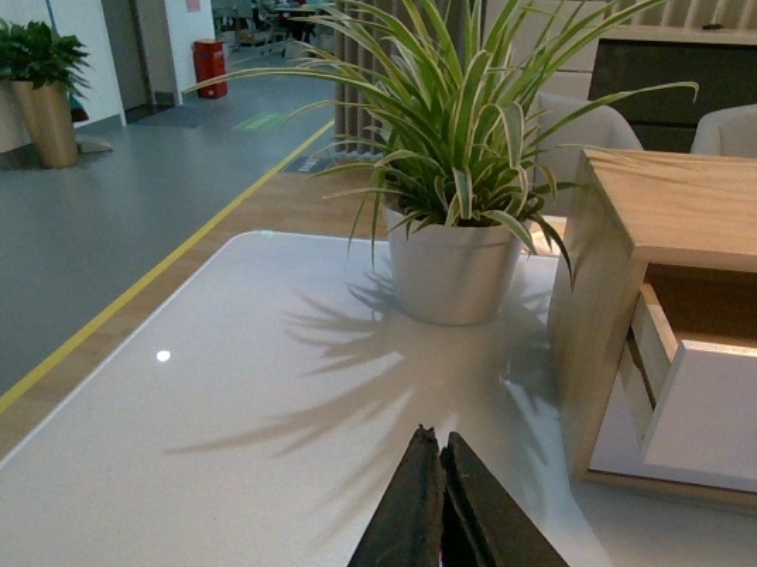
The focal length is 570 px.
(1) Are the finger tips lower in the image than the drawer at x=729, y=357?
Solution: Yes
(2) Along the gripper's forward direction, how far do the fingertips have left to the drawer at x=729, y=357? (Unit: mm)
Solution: 151 millimetres
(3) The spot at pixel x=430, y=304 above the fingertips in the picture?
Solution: Yes
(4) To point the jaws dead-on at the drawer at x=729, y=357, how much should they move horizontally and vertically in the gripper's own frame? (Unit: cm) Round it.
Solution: Right by 16 centimetres and down by 8 centimetres
